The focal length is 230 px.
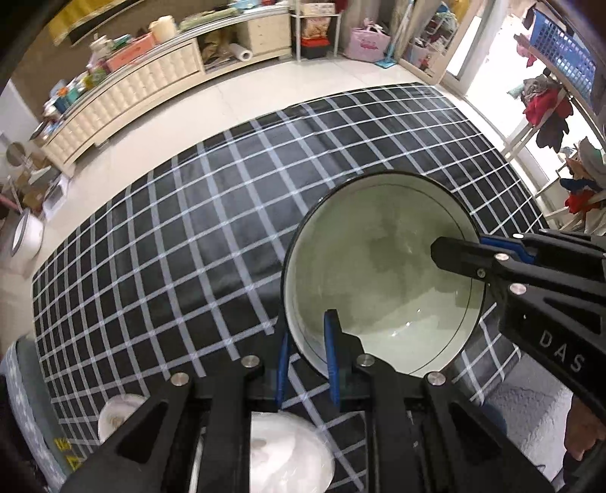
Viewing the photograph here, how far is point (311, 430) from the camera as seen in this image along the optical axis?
215mm

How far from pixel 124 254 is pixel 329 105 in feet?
1.463

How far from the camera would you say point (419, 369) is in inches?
4.33

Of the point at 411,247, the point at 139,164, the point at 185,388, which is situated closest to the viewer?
the point at 185,388

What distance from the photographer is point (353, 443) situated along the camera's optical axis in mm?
209

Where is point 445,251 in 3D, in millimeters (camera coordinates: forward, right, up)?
(110, 75, 2)

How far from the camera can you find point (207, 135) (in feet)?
3.046

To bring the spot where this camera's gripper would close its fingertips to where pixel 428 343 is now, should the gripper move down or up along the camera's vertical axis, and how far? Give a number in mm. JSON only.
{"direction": "down", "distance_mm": 19}

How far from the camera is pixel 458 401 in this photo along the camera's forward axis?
4.9 centimetres

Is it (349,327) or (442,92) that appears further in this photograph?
(442,92)

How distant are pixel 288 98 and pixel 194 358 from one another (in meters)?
1.225

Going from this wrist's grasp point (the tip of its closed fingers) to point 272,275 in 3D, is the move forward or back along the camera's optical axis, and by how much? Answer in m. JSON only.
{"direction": "forward", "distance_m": 0.145}

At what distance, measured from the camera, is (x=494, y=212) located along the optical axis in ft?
1.034

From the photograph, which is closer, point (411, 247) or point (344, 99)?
point (411, 247)

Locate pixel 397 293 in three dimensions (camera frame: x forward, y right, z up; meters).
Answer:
(0.138, 0.057, -0.024)

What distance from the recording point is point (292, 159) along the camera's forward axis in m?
0.332

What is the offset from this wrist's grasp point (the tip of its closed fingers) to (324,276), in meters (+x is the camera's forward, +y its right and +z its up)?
(0.002, 0.011, 0.022)

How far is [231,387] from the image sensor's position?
0.063m

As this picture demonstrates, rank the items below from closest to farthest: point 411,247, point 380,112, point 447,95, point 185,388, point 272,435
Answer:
point 185,388, point 411,247, point 272,435, point 380,112, point 447,95

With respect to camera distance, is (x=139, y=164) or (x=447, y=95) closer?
(x=139, y=164)

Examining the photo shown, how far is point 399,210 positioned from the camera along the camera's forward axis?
0.120 m

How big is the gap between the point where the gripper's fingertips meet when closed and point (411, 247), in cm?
7.6

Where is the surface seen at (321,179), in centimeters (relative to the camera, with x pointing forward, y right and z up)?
(32.1, 2.1, 10.8)

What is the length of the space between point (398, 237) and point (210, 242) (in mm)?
239

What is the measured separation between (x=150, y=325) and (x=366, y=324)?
0.906 feet

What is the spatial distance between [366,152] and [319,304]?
299 millimetres

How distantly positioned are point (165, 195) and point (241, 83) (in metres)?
1.206
